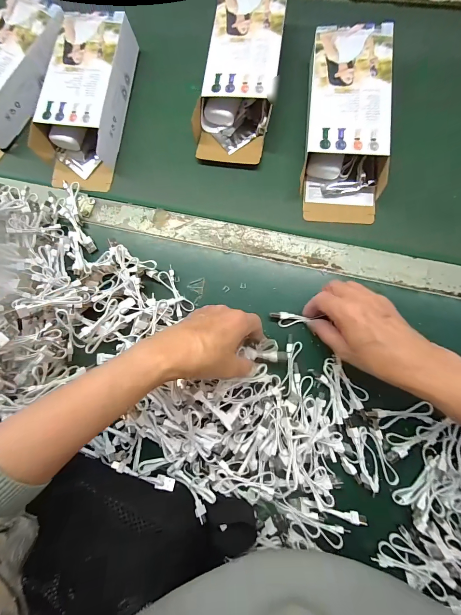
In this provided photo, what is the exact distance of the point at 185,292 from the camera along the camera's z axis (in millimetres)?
361

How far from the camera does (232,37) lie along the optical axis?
360 mm

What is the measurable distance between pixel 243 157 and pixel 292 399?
33.1cm

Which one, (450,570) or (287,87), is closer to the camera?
(450,570)

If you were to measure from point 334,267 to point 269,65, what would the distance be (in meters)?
0.281

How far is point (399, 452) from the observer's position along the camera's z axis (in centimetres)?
32.0

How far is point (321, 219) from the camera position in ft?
1.247

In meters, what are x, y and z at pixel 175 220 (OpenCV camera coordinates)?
(-0.079, -0.126, 0.384)

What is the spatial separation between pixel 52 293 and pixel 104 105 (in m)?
0.270

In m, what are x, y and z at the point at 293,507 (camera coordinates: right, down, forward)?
(0.068, 0.218, 0.318)

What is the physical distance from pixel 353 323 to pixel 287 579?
231mm

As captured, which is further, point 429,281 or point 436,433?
point 429,281

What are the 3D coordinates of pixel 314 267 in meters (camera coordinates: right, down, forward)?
(0.109, -0.054, 0.366)

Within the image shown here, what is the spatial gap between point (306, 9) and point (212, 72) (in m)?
0.216

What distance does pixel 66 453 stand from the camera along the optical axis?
0.710ft

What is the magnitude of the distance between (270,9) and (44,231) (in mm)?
438

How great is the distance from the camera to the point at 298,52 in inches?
15.58

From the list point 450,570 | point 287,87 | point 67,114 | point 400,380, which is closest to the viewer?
point 400,380

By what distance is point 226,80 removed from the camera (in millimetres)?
354

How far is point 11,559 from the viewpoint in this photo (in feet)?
0.663

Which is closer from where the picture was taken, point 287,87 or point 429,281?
point 429,281

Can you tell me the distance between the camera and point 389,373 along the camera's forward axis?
0.842 ft

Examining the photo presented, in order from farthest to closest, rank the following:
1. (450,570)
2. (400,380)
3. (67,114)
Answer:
(67,114) > (450,570) > (400,380)
